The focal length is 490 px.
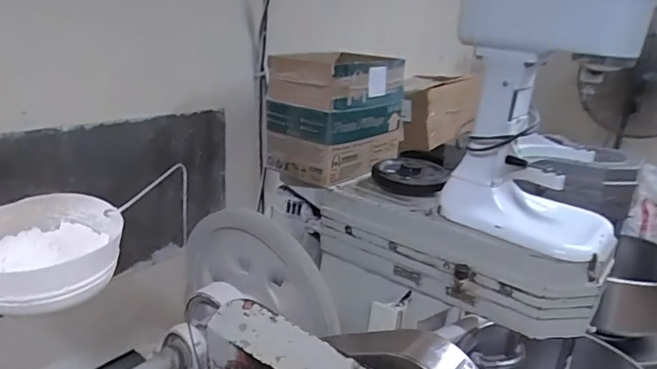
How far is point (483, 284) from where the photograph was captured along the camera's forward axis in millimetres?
1032

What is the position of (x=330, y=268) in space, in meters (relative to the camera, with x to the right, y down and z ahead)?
(0.005, 0.223, 1.296)

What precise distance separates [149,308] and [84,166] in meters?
0.419

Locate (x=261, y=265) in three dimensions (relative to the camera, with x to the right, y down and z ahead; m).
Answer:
(-0.137, 0.167, 1.001)

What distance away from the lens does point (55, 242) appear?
0.639 metres

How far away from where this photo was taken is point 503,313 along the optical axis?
101.7 centimetres

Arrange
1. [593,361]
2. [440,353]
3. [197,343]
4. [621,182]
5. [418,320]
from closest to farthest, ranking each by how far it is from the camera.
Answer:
[440,353] → [197,343] → [418,320] → [593,361] → [621,182]

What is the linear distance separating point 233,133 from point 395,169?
60.4 cm

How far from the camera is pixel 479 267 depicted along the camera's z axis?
3.403 ft

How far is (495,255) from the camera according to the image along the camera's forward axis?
1016 millimetres

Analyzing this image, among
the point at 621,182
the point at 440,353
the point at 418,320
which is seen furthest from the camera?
the point at 621,182

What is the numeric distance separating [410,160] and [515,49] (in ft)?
1.213

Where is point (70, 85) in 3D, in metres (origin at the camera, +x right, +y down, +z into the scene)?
(-0.859, -0.331, 1.621)

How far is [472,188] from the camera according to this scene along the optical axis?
1106mm

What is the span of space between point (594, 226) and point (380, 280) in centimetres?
49.1

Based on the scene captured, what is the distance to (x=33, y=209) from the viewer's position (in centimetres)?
63.5

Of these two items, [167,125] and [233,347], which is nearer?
[233,347]

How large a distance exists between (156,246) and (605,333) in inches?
61.59

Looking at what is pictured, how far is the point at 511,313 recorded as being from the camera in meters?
1.009

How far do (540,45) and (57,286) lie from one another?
1052 millimetres

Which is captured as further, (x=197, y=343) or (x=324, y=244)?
(x=324, y=244)

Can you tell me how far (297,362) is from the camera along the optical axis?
0.645 meters

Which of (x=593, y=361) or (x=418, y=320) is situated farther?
(x=593, y=361)
